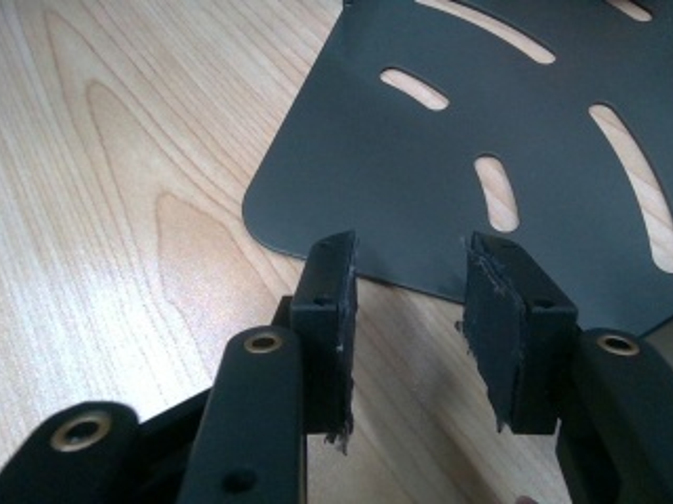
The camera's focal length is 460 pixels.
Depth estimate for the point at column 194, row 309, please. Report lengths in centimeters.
I'd say 12.0 cm.
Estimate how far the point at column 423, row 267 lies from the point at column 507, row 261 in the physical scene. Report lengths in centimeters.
Approximately 4.0 cm.
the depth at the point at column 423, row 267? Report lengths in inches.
Close to 4.6 in.
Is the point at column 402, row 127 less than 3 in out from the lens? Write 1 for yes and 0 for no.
0
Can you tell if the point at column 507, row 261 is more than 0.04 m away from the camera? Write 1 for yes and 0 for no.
1
